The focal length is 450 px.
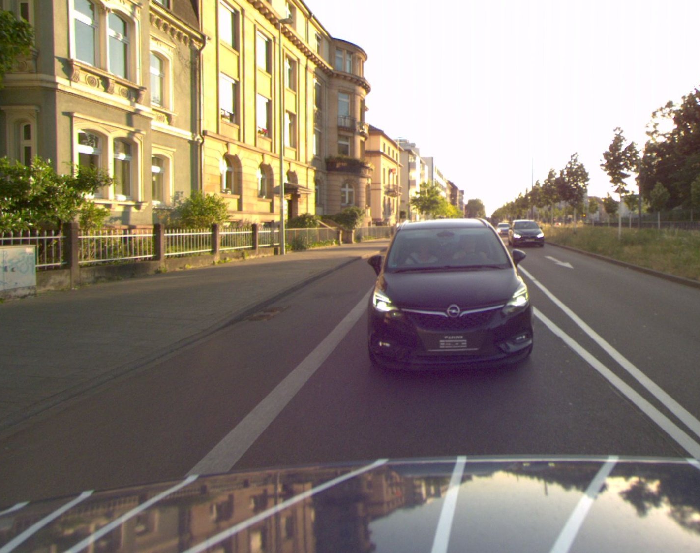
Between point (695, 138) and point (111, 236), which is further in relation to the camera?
point (111, 236)

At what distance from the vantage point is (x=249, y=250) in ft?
62.9

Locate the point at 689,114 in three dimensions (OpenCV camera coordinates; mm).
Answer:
(9554, -4527, 10424)

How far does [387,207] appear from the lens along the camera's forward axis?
2296 inches

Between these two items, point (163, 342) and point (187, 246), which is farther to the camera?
point (187, 246)

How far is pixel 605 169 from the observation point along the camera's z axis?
1937 centimetres

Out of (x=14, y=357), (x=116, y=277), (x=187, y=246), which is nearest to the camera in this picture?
(x=14, y=357)

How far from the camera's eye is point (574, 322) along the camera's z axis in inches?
260

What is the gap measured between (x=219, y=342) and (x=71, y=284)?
555 centimetres

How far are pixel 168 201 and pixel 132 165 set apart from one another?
3.72 m

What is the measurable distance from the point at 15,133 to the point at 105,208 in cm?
270

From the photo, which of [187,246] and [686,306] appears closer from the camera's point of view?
[686,306]

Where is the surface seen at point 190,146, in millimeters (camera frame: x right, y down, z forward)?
(-6451, -5635, 21050)

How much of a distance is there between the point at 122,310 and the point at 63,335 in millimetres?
1718

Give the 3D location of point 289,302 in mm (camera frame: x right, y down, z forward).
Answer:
(-1166, 539, 10678)

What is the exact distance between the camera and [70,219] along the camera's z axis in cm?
1304

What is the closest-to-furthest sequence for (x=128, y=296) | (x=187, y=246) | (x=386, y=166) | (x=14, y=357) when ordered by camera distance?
(x=14, y=357) < (x=128, y=296) < (x=187, y=246) < (x=386, y=166)

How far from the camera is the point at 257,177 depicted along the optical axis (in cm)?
2644

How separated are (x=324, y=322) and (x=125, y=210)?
1039 cm

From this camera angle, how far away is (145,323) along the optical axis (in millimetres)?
8550

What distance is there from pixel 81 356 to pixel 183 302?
10.8ft

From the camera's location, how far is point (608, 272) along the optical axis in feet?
39.1

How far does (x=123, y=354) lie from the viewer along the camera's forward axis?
6.92 m
